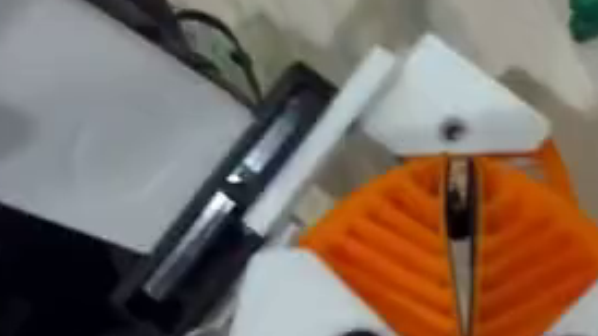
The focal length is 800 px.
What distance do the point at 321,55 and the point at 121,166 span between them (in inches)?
9.23

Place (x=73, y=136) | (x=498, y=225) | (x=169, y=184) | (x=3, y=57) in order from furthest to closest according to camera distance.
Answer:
(x=169, y=184) > (x=73, y=136) > (x=3, y=57) > (x=498, y=225)

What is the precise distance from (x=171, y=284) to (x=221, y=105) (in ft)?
0.20

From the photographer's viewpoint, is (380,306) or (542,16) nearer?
(380,306)

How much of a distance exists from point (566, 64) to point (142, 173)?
0.817ft

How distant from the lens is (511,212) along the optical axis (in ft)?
0.56

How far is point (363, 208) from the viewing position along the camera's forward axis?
0.583ft

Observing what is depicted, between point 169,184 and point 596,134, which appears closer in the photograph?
point 169,184

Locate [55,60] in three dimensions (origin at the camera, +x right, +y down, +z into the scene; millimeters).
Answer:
(-59, -27, 211)

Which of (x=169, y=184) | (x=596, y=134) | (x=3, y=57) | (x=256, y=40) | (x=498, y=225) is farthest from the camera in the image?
(x=256, y=40)

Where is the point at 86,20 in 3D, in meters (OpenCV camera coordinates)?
(-0.052, -0.037, 0.210)

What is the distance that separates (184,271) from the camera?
0.874ft

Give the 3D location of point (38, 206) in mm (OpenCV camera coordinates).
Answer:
(-68, 10, 231)

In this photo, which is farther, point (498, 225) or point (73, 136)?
point (73, 136)

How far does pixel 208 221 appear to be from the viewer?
0.858ft

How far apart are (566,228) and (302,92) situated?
4.38 inches

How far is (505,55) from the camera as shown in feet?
1.36

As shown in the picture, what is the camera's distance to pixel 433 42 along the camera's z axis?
26.1 centimetres

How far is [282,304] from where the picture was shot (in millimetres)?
157

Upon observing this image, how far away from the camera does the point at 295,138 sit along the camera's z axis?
0.841 feet

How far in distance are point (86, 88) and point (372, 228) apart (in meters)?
0.09

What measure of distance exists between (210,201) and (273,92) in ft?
0.13

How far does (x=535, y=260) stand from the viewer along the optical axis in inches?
6.36
